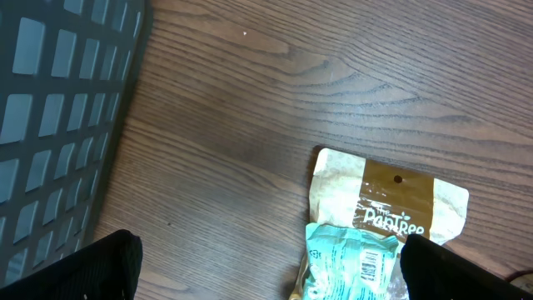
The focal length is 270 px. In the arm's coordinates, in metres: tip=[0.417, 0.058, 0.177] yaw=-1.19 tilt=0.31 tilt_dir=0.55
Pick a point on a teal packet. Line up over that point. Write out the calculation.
Teal packet: pixel (352, 257)
Spot straight below the gripper: (276, 157)
Offset right in the picture ≈ 0.069 m
Offset up in the picture ≈ -0.080 m
Picture right, in the arm's axes = (cos(yaw), sin(yaw)) = (cos(-1.19), sin(-1.19)) = (0.372, -0.928)
Picture up, in the arm's axes = (-sin(yaw), cos(yaw)) = (0.928, 0.372)
Move = offset right × picture right + offset up × picture up = 0.069 × (0.372, -0.928) + (-0.080) × (0.928, 0.372) = (-0.049, -0.094) m
Target = tip + move = (0.417, 0.058) + (-0.049, -0.094) = (0.368, -0.036) m
Distance to move = √((-0.049)² + (-0.094)²) = 0.106 m
Lined up already (within 0.02 m)? 0.106 ≥ 0.02, so no
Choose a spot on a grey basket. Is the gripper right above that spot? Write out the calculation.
Grey basket: pixel (69, 47)
Spot straight below the gripper: (276, 157)
Offset right in the picture ≈ -0.114 m
Offset up in the picture ≈ 0.081 m
Picture right, in the arm's axes = (cos(yaw), sin(yaw)) = (cos(-1.19), sin(-1.19)) = (0.372, -0.928)
Picture up, in the arm's axes = (-sin(yaw), cos(yaw)) = (0.928, 0.372)
Move = offset right × picture right + offset up × picture up = -0.114 × (0.372, -0.928) + 0.081 × (0.928, 0.372) = (0.033, 0.136) m
Target = tip + move = (0.417, 0.058) + (0.033, 0.136) = (0.450, 0.194) m
Distance to move = √(0.033² + 0.136²) = 0.140 m
Lined up (within 0.02 m)? 0.140 ≥ 0.02, so no
